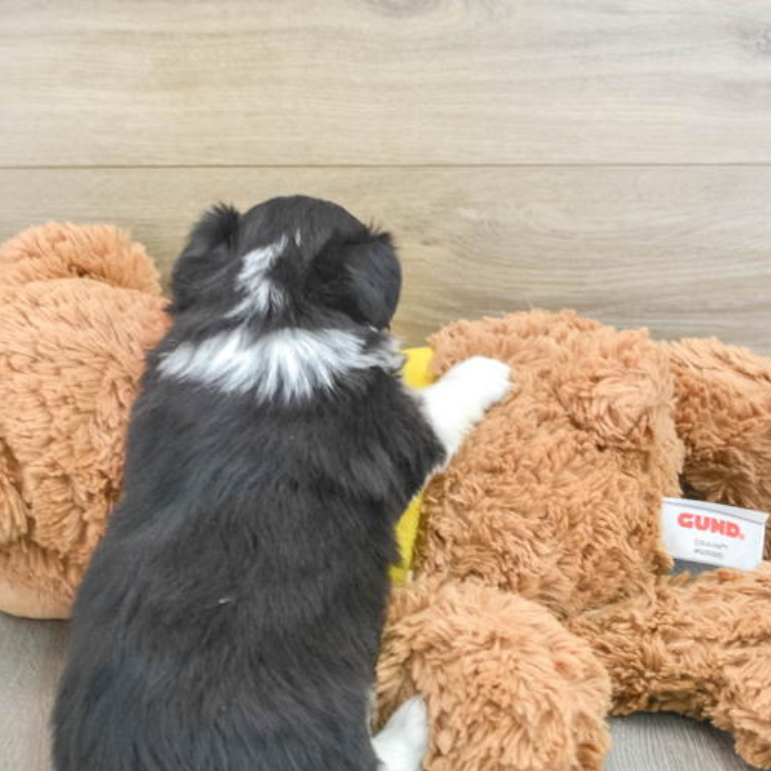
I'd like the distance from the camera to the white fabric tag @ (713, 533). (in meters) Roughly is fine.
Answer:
0.56 meters
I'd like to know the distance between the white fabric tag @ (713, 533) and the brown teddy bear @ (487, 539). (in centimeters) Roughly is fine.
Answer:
10 centimeters
